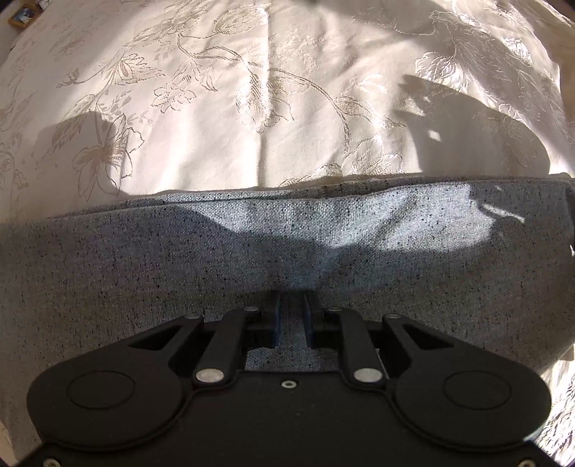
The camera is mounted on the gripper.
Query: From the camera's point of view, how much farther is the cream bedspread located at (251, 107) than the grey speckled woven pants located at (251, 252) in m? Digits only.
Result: 0.028
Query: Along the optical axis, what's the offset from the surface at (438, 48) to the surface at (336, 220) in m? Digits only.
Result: -0.038
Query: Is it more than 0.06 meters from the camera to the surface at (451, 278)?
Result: Yep
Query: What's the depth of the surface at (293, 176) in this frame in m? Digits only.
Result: 0.156
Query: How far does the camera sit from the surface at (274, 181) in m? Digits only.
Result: 0.156
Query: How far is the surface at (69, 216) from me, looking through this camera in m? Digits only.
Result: 0.142
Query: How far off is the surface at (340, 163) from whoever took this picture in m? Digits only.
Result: 0.158
